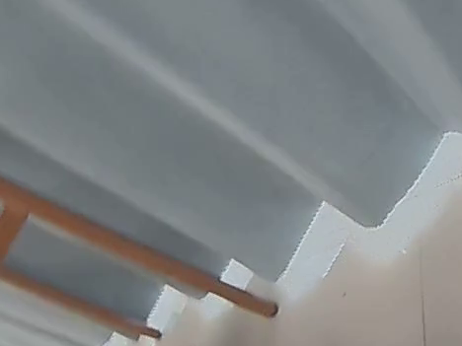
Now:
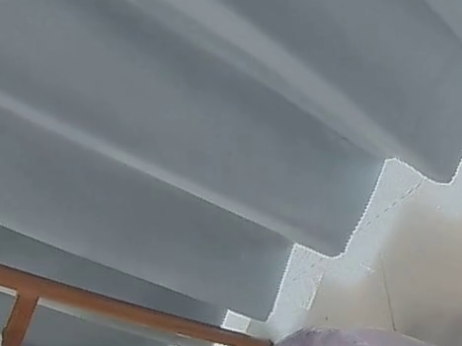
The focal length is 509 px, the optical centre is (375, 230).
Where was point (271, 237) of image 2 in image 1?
[300, 191]
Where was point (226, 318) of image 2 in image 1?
[228, 269]
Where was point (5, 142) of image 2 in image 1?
[20, 29]
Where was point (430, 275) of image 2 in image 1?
out of view
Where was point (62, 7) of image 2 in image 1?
out of view
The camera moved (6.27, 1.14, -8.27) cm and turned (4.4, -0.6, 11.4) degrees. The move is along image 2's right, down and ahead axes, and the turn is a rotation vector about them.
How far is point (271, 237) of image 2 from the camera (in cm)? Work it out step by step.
Same point in image 1: (300, 191)
Lens distortion: small
With the camera's turn undone = (300, 191) rotated by (-4.4, 0.6, -11.4) degrees = (303, 245)
Disparity in x = 303 − 271 = 32 px
Pixels from centre = 303 − 375 = -72 px
Depth = (focal length × move right − pixels from centre × move ahead) / disparity = (509 × 6.27 − (-72) × (-8.27)) / 32 = (3191.43 − 595.44) / 32 = 2595.99 / 32 = 81.1 cm
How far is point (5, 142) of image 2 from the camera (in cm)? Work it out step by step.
Same point in image 1: (20, 29)
Lens distortion: too large to triangulate
Depth ≈ 54.9 cm
